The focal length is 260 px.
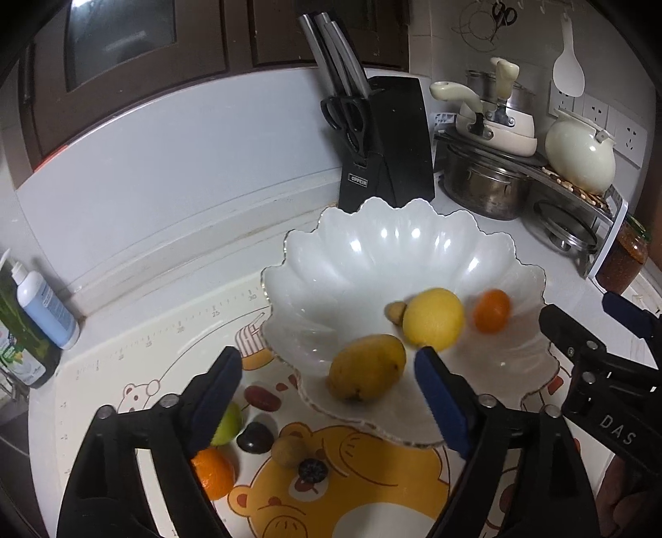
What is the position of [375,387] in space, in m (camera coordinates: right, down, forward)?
(0.034, 0.075, 0.167)

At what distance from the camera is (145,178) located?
0.26m

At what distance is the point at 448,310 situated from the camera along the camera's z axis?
199 millimetres

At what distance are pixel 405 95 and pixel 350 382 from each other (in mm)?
347

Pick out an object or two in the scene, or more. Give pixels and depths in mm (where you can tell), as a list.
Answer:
- red fruit (261, 397): 193 mm
- black knife block (384, 140): 293 mm
- white scalloped bowl (371, 256): 310 mm
- yellow mango (366, 368): 173 mm
- white bottle (46, 301)
- green fruit (230, 424): 164 mm

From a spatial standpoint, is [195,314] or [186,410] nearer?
[186,410]

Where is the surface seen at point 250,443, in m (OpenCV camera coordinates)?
(-0.059, 0.124, 0.159)

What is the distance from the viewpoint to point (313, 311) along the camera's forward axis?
0.25 m

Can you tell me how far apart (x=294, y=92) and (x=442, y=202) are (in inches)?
13.39

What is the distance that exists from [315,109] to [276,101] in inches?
2.63

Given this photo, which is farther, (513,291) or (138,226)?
(138,226)

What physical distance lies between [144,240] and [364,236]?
320 millimetres

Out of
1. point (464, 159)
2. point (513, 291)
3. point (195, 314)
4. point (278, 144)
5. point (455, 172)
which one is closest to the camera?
point (513, 291)

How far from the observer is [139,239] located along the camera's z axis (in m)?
0.30

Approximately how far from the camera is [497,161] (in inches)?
13.32

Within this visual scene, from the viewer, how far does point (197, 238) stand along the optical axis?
34.5cm

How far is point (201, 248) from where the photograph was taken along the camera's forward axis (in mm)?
357

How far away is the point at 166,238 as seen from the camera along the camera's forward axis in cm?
32.3
